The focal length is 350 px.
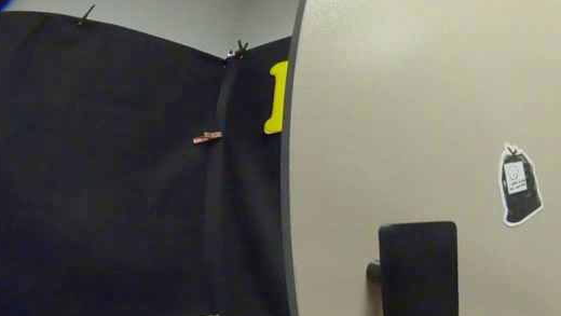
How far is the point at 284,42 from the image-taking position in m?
1.256

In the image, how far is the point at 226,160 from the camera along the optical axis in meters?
1.242

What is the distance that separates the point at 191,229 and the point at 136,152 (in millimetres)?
344

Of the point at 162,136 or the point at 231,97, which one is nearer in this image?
the point at 162,136

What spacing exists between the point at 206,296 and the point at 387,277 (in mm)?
1130

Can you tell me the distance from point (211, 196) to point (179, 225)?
162 millimetres

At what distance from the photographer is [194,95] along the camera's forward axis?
4.232 ft

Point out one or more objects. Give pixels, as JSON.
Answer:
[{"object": "shoe cabinet door", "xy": [457, 168]}]

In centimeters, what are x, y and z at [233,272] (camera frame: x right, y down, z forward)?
(-17.4, 41.0, 112.2)

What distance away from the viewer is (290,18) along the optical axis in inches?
54.86

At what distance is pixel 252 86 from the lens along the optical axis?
128.0cm

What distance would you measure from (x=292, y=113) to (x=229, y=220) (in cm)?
107.2

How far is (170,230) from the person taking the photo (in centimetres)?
109.4

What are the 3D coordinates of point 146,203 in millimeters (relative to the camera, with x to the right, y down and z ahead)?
(-434, 126, 1062)

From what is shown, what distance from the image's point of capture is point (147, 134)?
1.129 m

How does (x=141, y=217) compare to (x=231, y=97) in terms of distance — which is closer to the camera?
(x=141, y=217)

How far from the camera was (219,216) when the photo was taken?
1.184 m
